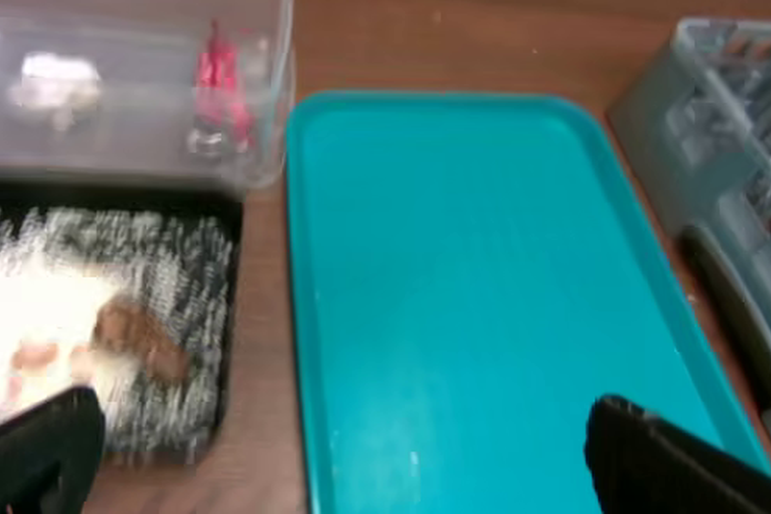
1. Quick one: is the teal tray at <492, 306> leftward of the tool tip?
No.
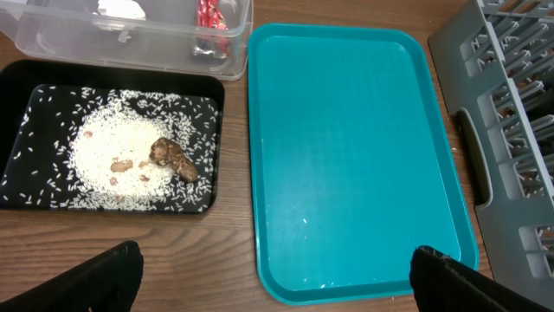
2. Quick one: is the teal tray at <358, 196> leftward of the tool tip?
No.
